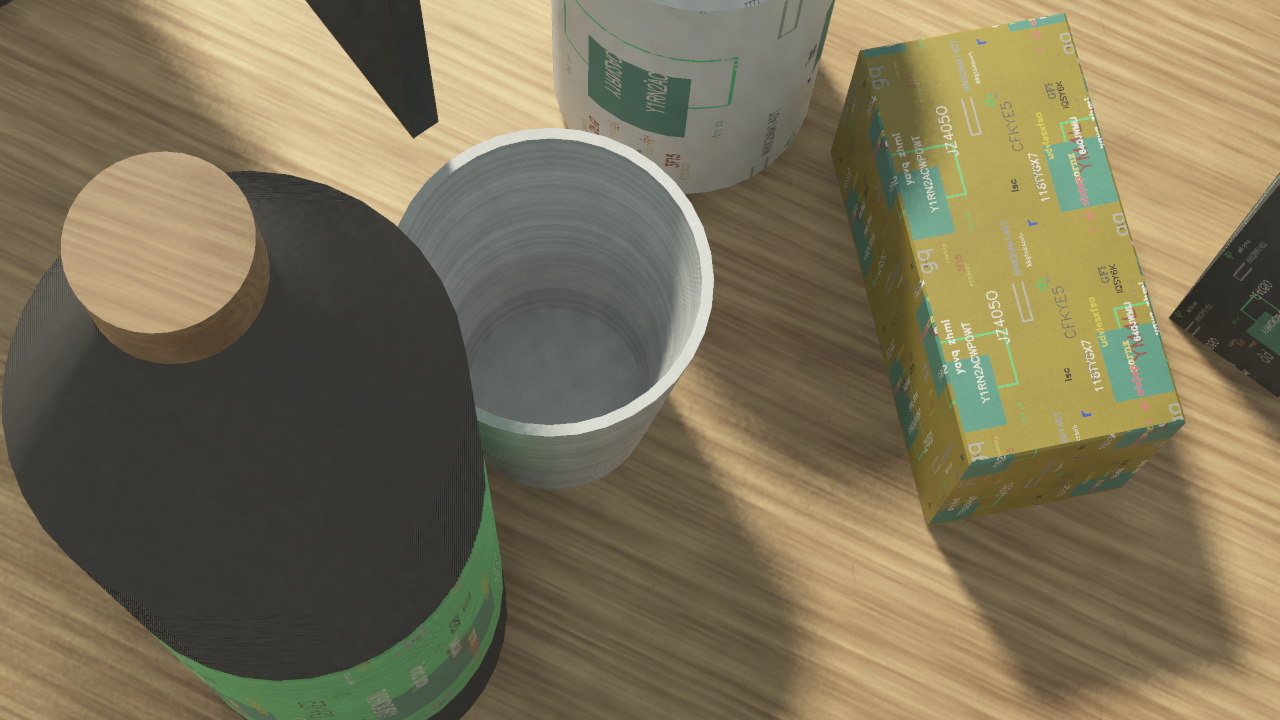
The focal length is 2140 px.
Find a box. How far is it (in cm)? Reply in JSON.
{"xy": [1000, 271], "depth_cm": 58.6}
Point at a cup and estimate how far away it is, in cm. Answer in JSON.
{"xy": [565, 294], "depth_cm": 64.4}
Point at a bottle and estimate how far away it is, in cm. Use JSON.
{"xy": [263, 441], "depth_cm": 36.5}
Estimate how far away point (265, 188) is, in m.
0.395
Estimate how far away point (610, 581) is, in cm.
63.3
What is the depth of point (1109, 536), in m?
0.642
